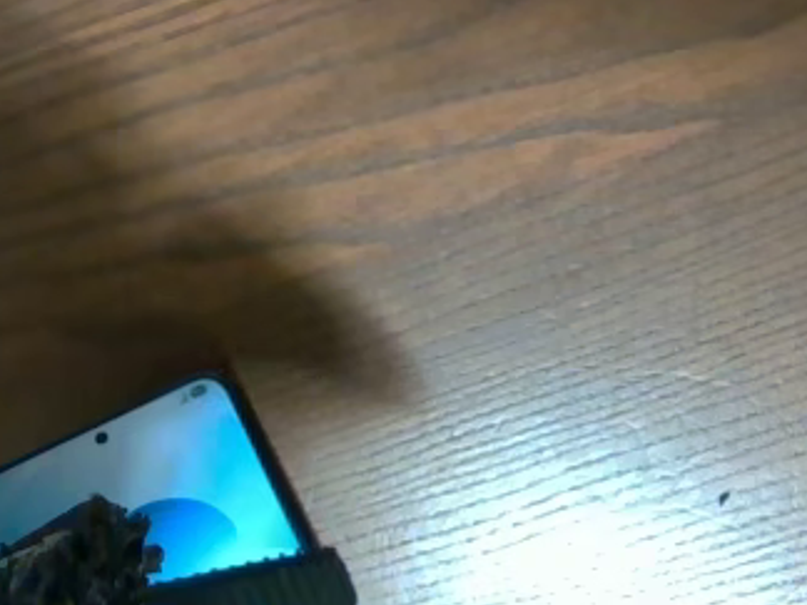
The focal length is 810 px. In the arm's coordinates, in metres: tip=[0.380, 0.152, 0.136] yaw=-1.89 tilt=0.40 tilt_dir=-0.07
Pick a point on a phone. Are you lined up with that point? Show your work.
Phone: at (175, 459)
Going straight down, the gripper lands at: (560, 352)
Offset right in the picture ~ -0.112 m
Offset up in the picture ~ -0.032 m
Picture right, in the arm's axes = (cos(yaw), sin(yaw)) = (cos(-1.89), sin(-1.89)) = (-0.314, -0.949)
Picture up, in the arm's axes = (-sin(yaw), cos(yaw)) = (0.949, -0.314)
Move = offset right * picture right + offset up * picture up = -0.112 * (-0.314, -0.949) + (-0.032) * (0.949, -0.314) = (0.005, 0.116) m
New position = tip + move = (0.380, 0.152) + (0.005, 0.116) = (0.385, 0.268) m
Length of the move = sqrt(0.005**2 + 0.116**2) = 0.116 m
Lined up (within 0.02 m)? 0.116 >= 0.02, so no
